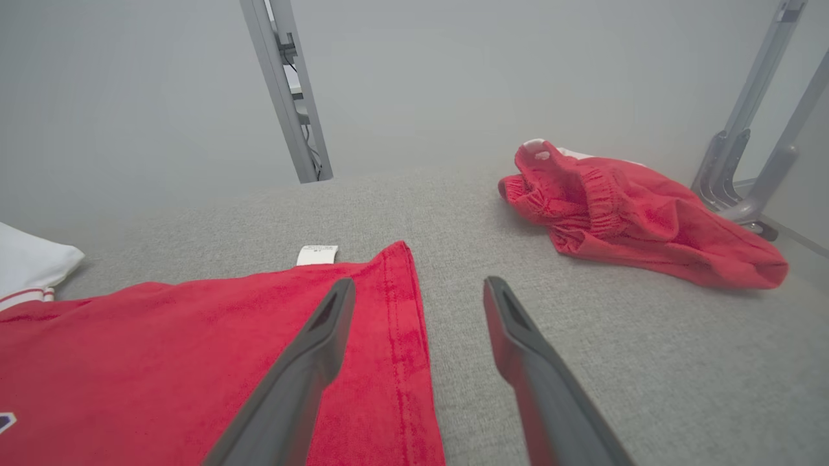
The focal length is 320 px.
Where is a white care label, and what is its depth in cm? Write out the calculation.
Pixel: (315, 254)
Edges: (298, 255), (335, 255)
Size in pixels = 335 - 298 = 37 px
True size ≈ 2.7 cm
Depth = focal length * true size / size in pixels = 320 * 2.7 / 37 = 23.4 cm
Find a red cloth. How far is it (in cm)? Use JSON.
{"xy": [136, 364], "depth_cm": 17.5}
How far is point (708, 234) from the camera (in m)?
0.210
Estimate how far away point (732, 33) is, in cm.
60.1
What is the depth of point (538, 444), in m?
0.062
